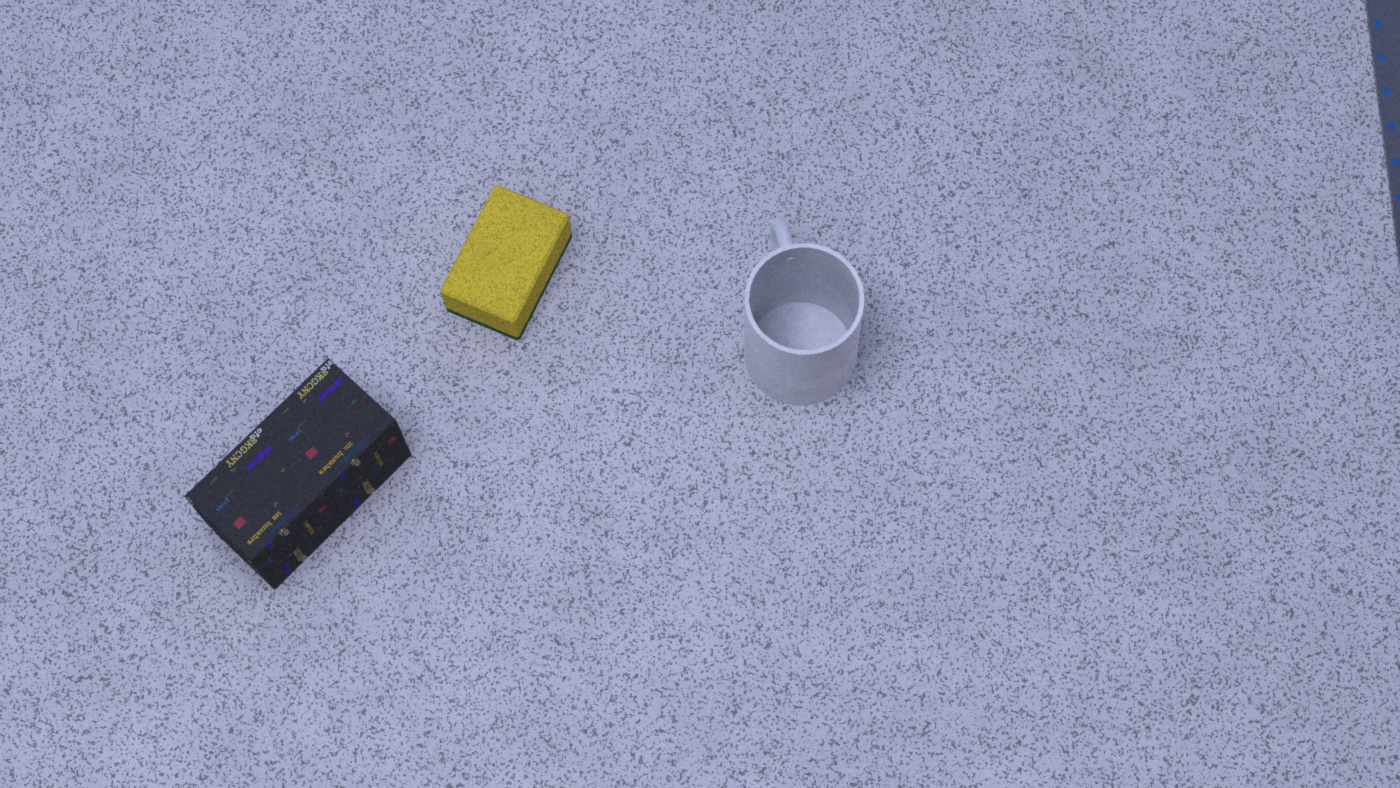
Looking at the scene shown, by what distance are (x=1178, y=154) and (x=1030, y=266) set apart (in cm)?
13.9

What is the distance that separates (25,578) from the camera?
149.7 centimetres

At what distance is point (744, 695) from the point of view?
146.3cm

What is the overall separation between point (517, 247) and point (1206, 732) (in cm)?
56.1

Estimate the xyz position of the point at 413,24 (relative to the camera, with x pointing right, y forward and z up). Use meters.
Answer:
(-0.209, 1.630, 0.270)

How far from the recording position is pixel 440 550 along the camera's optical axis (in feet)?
4.917

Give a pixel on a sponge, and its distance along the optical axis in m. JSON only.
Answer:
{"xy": [506, 262], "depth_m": 1.526}

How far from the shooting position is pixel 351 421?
4.754ft

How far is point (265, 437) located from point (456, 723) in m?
0.224

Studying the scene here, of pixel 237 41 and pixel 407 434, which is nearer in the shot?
pixel 407 434

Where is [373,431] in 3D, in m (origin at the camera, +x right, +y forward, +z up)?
(-0.212, 1.447, -0.024)

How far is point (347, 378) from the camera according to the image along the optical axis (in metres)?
1.459

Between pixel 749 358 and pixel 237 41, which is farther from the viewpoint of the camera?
pixel 237 41

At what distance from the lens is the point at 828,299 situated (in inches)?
60.20

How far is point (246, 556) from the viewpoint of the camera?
1.425m

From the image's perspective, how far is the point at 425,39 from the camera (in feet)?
5.335

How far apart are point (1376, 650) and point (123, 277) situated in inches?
35.08
